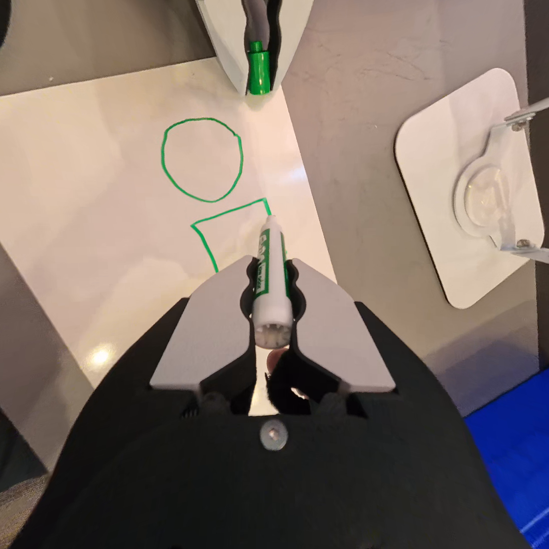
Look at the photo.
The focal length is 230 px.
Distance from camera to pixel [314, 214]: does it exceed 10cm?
yes
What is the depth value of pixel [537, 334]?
about 33.2cm
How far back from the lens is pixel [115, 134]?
about 16.4cm
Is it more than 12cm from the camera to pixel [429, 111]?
yes
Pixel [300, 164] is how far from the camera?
about 20.4cm
